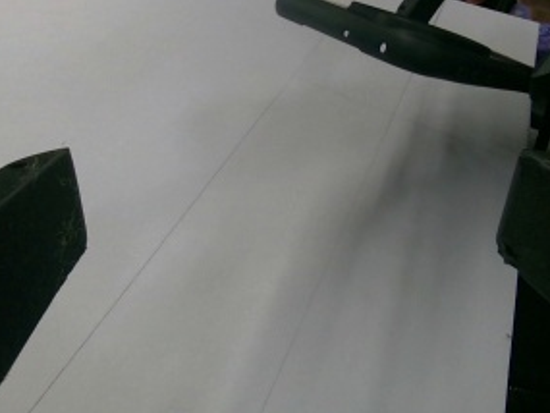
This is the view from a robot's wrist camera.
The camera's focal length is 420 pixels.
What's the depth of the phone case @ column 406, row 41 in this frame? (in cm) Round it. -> 15 centimetres
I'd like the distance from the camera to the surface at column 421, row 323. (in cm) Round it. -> 24 centimetres
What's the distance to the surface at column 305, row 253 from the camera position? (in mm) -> 254 millimetres
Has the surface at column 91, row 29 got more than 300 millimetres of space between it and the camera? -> yes
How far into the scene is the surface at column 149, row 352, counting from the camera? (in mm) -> 208 millimetres
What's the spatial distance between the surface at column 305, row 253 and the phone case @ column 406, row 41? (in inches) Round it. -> 6 inches
